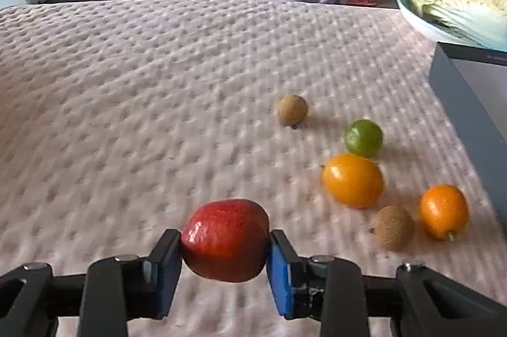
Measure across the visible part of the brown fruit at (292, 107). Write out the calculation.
Real size ~ 2.5 cm
Edge pixels: (292, 94), (292, 128)
Size in the image = 128 - 94 = 34 px
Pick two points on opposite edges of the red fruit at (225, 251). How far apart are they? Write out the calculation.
Real size ~ 3.1 cm
Edge pixels: (225, 199), (225, 282)
Size in the image = 282 - 199 = 83 px
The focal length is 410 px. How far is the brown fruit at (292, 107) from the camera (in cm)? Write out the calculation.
Depth = focal length * real size / size in the image = 410 * 2.5 / 34 = 30.1 cm
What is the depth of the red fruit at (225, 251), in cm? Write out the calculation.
Depth = focal length * real size / size in the image = 410 * 3.1 / 83 = 15.3 cm
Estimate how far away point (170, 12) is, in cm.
47.3
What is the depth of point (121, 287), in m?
0.09
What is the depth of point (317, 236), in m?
0.23
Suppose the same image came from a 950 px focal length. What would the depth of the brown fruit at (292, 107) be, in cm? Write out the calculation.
Depth = focal length * real size / size in the image = 950 * 2.5 / 34 = 69.9 cm
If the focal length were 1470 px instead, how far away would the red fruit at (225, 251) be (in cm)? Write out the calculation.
Depth = focal length * real size / size in the image = 1470 * 3.1 / 83 = 54.9 cm
